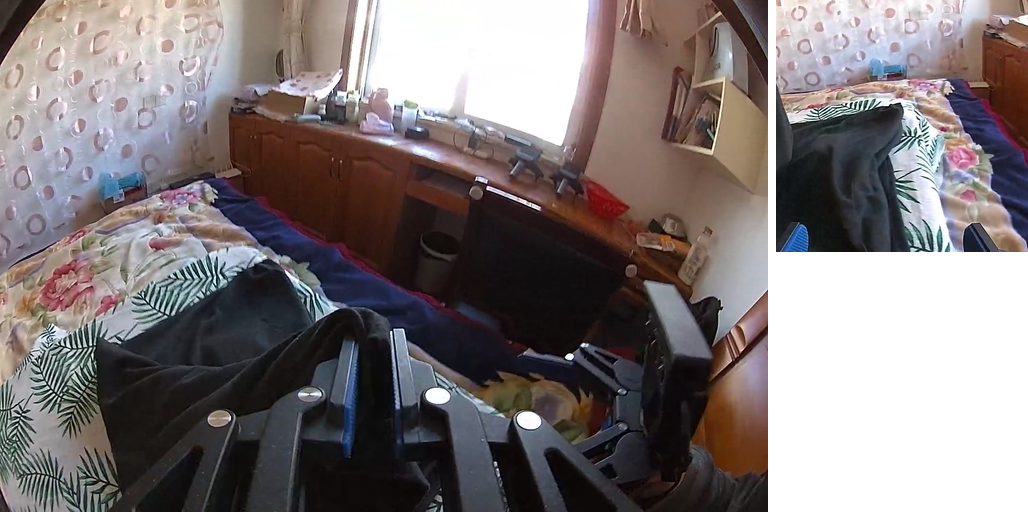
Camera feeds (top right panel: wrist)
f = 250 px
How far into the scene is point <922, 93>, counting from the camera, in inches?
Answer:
52 in
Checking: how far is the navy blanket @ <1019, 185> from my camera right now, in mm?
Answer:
637 mm
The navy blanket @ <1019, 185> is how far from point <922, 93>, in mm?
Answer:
788 mm
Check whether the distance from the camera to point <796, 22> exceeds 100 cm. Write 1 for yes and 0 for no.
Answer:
1
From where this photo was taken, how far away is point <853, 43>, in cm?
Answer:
198 cm
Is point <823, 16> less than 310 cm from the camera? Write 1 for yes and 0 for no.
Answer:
1
